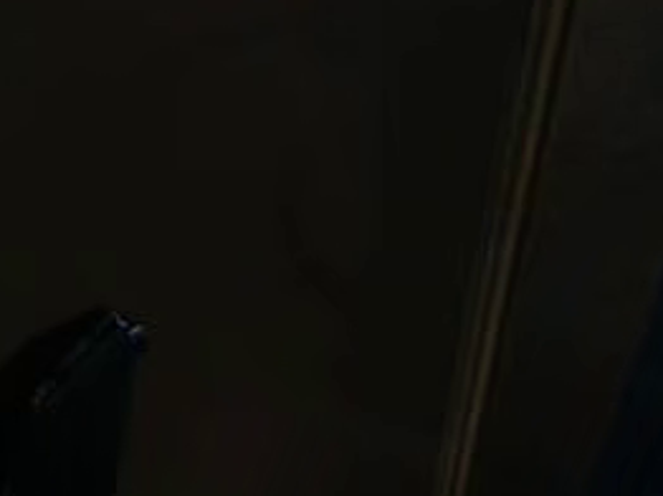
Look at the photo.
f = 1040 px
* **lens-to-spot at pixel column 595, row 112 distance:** 0.280 m.
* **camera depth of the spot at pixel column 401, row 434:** 0.361 m.
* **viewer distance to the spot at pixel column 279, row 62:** 0.270 m.
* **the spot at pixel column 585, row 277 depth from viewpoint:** 0.315 m.
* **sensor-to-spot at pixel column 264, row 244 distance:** 0.308 m.
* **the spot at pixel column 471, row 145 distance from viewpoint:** 0.288 m.
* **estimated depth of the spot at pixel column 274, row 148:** 0.285 m.
